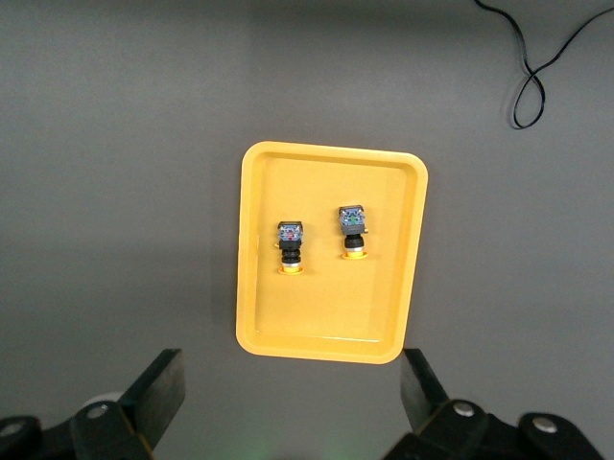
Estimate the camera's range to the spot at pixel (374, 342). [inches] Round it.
24in
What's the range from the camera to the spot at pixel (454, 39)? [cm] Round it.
51cm
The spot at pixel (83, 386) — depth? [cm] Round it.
64cm
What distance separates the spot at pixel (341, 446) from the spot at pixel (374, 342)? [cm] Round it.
21cm
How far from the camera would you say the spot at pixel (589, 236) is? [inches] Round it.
22in
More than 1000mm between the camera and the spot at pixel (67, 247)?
No
